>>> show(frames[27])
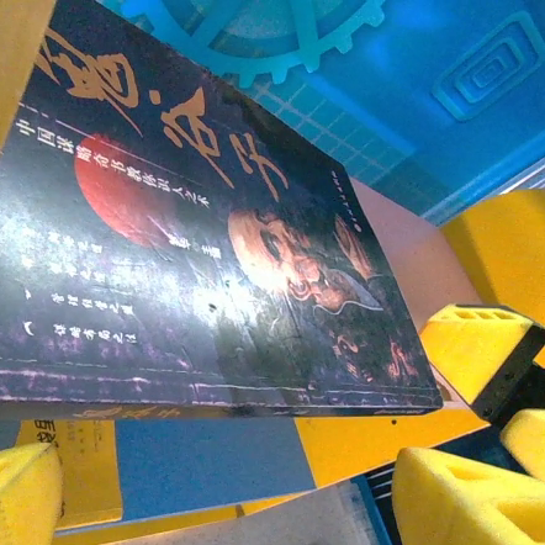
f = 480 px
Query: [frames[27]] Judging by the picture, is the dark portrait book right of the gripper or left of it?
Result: left
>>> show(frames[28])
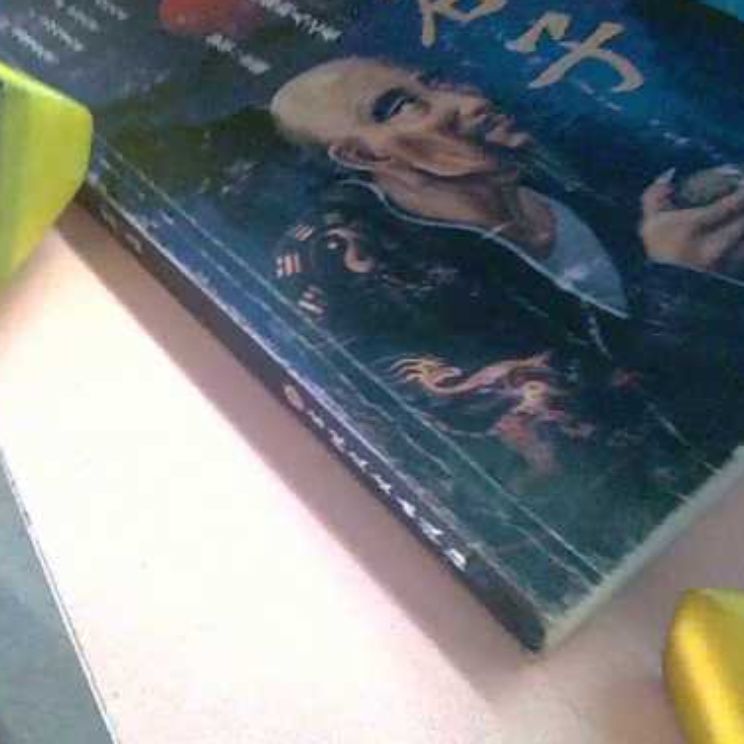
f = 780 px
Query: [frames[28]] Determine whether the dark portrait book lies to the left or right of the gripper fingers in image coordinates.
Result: right
